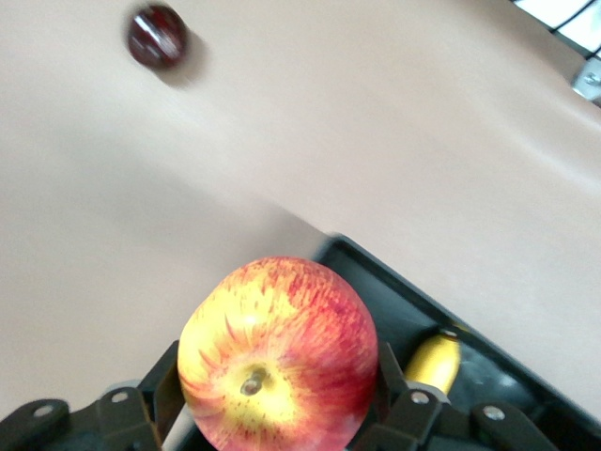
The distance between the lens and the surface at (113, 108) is 15.3in.
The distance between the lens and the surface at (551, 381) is 15.4in.
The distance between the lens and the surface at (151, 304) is 15.6in.
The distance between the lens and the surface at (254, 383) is 4.6in.
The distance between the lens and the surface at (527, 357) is 15.3in.
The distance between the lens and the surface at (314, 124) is 15.2in.
